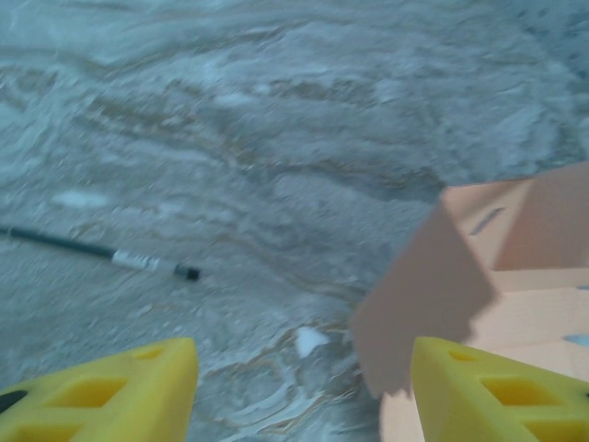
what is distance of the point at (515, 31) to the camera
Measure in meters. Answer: 0.562 meters, roughly.
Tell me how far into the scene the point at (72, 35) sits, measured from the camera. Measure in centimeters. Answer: Somewhere near 31.7 centimeters.
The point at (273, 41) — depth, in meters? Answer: Maybe 0.388 meters.
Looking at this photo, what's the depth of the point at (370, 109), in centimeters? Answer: About 37.2 centimeters from the camera.
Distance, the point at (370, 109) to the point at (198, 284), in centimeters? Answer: Somewhere around 25.0 centimeters.
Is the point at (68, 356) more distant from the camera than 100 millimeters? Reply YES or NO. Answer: YES
